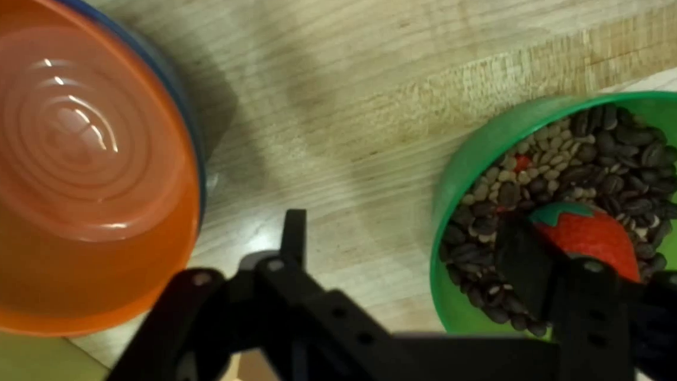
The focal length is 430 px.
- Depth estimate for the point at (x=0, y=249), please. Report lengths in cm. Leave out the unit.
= 17.0
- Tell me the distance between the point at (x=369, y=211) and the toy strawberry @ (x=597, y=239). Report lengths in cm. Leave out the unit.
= 8.8
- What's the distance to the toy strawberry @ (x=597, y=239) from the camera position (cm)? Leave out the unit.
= 15.6
